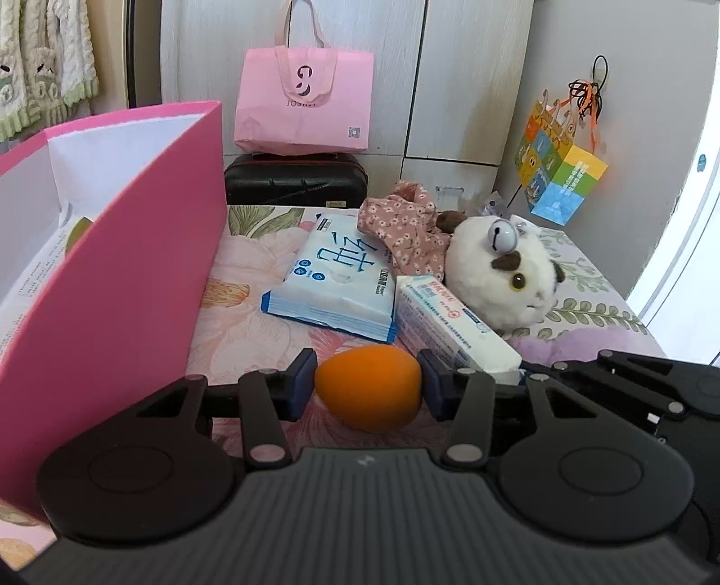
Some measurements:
1. How much distance lies between the pink floral cloth @ (401,225) and point (321,228), point to point? Use centimetres.
roughly 7.4 cm
2. How much distance lies between the blue wipes pack @ (338,279) and the black suitcase @ (293,180), point to point? Use centimetres.
roughly 57.1 cm
3. How much distance lies between the white plush cat @ (500,279) and the tall pink box @ (135,270), point to point? Use centimetres.
roughly 18.5 cm
4. How much distance lies between the pink paper bag @ (306,104) and the colourful gift bag @ (558,176), point to point? Use centimetres.
roughly 58.3 cm
5. How much distance lies between the orange egg-shaped soft ball @ (369,405) and the floral bedsheet @ (243,315), point to point? Use centimetres.
roughly 11.7 cm
6. How much distance lies between point (575,179) and point (123,248), point to point? Use centimetres.
roughly 76.0 cm
7. Please tell me the depth of the white plush cat @ (500,279) as seen from the camera. Use centimetres.
roughly 18.6 cm
